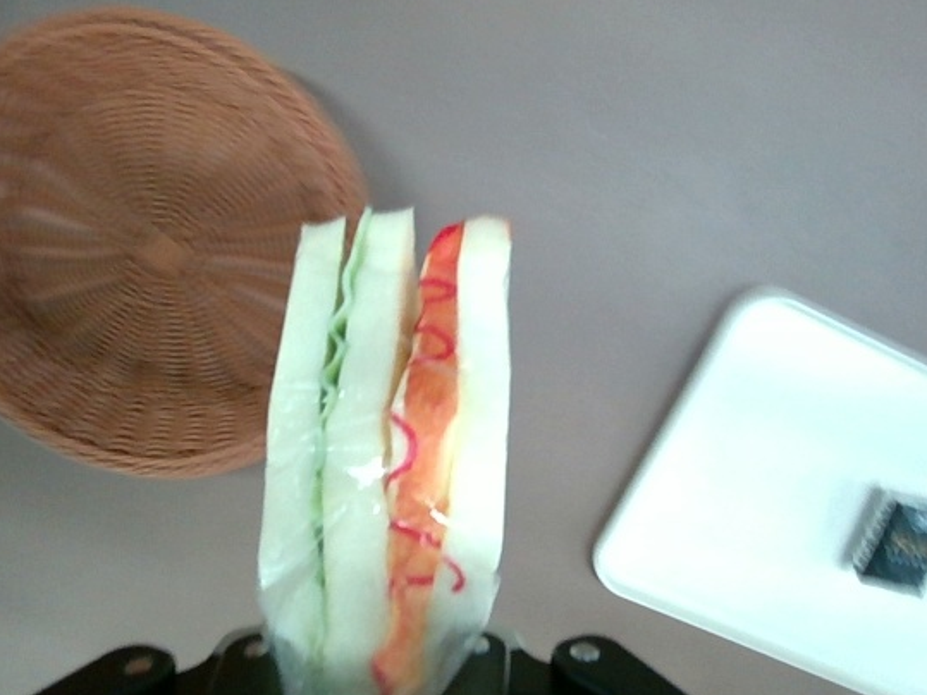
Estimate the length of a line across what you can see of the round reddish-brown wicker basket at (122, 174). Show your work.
Physical span ≈ 28.3 cm
Edge pixels: (36, 433), (203, 26)
Span in the image = √((203 - 36)² + (433 - 26)²) = 440 px
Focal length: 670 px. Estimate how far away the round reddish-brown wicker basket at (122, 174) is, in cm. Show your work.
Distance from the camera = focal length · physical span / span in the image = 670 · 28.3 / 440 = 43.1 cm
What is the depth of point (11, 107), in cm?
40.7
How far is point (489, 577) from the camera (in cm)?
11.1
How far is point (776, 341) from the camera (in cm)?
48.8
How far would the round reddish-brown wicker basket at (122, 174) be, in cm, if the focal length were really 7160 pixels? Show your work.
Distance from the camera = focal length · physical span / span in the image = 7160 · 28.3 / 440 = 460.5 cm
